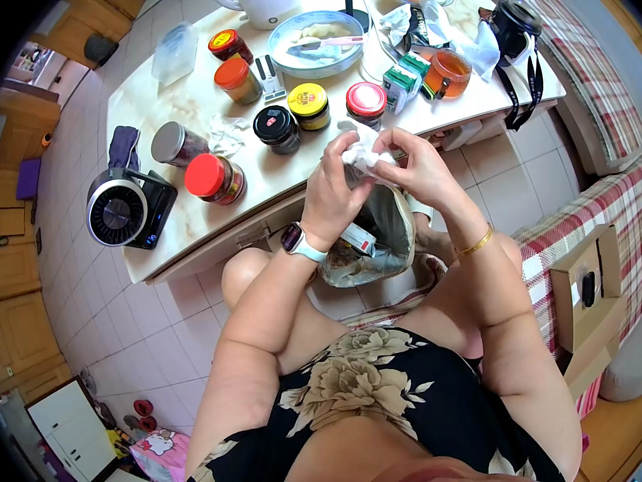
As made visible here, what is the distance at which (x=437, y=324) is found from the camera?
0.413 m

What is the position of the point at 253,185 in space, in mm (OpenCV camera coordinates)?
(-134, -110, 469)

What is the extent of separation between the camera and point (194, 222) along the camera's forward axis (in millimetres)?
487

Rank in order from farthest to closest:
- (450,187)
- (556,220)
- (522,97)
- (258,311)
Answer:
(556,220), (522,97), (258,311), (450,187)

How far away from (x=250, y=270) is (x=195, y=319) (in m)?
0.774

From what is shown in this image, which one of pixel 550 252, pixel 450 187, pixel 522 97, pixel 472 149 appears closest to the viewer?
pixel 450 187

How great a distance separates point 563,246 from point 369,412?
66.5 cm

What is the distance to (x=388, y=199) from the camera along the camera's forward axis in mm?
603

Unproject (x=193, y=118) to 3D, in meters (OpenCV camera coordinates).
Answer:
(-0.309, -0.297, 0.482)

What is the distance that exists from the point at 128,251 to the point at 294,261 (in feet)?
1.728

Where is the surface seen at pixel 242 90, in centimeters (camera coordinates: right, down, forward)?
(-16.3, -30.4, 41.0)

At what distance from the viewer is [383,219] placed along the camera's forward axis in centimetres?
68.5

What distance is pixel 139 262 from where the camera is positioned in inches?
20.21

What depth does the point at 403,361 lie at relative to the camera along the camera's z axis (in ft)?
0.940

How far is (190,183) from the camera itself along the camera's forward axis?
0.367 m

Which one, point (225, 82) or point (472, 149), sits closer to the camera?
point (225, 82)

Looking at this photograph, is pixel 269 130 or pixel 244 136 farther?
pixel 244 136

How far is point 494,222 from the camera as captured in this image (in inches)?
30.71

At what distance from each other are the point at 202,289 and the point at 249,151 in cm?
70.7

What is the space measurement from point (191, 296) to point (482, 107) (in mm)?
1205

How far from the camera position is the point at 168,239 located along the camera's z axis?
0.496 m

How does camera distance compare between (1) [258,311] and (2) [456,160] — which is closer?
(1) [258,311]

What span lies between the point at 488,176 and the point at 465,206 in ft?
2.442
